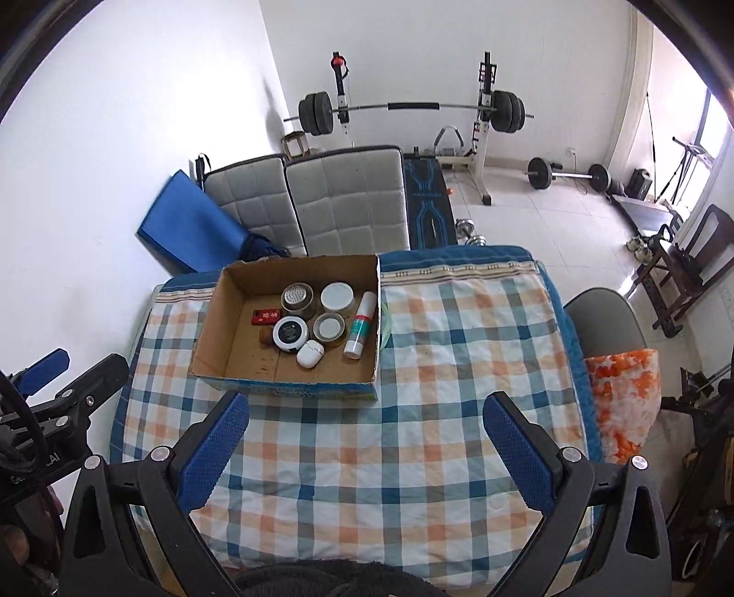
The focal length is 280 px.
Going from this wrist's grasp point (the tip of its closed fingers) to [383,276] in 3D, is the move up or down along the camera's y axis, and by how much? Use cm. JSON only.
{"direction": "up", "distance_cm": 11.5}

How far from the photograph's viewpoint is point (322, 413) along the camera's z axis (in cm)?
47.7

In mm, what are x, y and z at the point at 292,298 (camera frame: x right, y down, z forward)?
(-143, -27, 551)

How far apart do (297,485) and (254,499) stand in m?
0.091

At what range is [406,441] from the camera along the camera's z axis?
0.435m

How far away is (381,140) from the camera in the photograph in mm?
1909

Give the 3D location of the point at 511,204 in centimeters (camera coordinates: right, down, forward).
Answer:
(110.5, -80.6, 180.4)

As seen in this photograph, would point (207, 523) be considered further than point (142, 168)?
No

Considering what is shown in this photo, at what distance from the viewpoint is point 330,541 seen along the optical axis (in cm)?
34.5

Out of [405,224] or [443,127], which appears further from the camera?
[443,127]

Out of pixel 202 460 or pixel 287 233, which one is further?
pixel 287 233

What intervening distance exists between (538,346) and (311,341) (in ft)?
1.468

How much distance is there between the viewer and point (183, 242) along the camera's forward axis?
2.649 ft

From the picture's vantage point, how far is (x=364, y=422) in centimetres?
46.0

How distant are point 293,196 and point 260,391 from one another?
67.0 centimetres

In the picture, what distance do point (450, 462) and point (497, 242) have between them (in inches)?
61.28

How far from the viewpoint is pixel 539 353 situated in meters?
0.471

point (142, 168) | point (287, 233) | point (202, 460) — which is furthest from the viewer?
point (287, 233)

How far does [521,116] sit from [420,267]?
1607mm

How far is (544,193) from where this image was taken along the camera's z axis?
186.1 cm

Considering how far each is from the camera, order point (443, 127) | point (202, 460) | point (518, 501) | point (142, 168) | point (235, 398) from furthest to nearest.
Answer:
point (443, 127) > point (142, 168) > point (518, 501) > point (235, 398) > point (202, 460)

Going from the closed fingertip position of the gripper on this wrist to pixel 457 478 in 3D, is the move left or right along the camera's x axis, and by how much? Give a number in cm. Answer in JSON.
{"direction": "right", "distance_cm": 15.0}

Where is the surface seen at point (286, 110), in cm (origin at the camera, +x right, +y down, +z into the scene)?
(-59.8, -155.0, 171.0)

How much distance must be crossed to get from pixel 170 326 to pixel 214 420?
2.298ft

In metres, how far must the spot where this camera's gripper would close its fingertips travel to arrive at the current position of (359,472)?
0.364

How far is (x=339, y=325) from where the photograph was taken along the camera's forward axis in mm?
540

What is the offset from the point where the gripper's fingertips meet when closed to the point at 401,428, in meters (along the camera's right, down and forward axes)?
(0.061, 0.160, 0.318)
